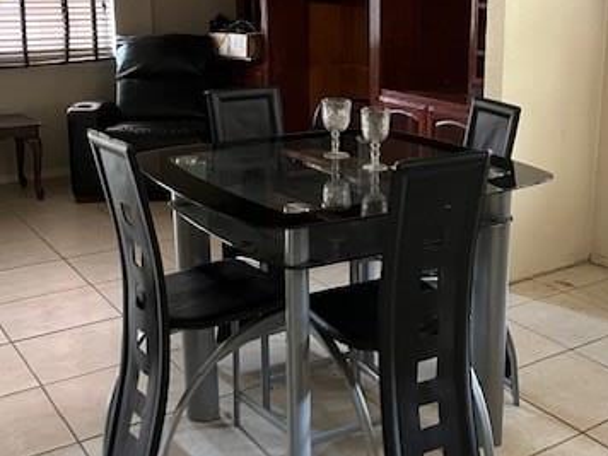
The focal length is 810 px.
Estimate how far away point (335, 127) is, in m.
2.785
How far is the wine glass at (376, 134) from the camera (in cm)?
268.0
